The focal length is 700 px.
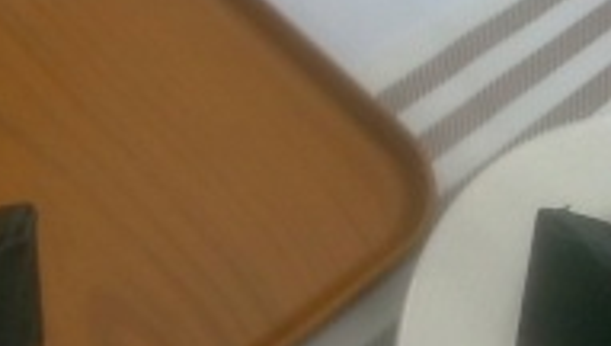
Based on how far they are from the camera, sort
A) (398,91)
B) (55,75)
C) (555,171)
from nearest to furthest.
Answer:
(555,171)
(55,75)
(398,91)

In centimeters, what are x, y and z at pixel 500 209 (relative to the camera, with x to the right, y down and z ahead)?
(5.5, 1.1, 20.8)

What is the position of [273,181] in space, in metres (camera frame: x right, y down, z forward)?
(-0.012, 0.003, 0.241)

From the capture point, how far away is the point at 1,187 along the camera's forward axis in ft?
0.727

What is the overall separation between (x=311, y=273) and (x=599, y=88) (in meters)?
0.151

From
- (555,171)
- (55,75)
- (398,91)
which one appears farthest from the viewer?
(398,91)

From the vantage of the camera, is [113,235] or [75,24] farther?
[75,24]

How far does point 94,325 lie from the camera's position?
203 mm

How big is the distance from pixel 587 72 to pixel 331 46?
0.345 feet

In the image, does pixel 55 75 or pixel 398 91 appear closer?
pixel 55 75

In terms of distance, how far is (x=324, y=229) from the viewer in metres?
0.234

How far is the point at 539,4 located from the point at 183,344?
8.48 inches

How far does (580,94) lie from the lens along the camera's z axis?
293 mm

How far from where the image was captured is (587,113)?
28.8 centimetres

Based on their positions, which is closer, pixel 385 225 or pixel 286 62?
pixel 385 225

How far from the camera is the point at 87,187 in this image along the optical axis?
0.747 ft

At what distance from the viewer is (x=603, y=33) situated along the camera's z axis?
0.314 m

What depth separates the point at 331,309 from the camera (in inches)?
8.23

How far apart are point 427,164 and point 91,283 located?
0.118 meters

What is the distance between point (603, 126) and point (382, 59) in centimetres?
8.9

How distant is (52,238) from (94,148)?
0.036 meters

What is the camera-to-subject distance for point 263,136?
25.1cm

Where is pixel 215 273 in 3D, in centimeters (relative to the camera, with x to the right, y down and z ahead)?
(-2.9, 3.2, 21.9)
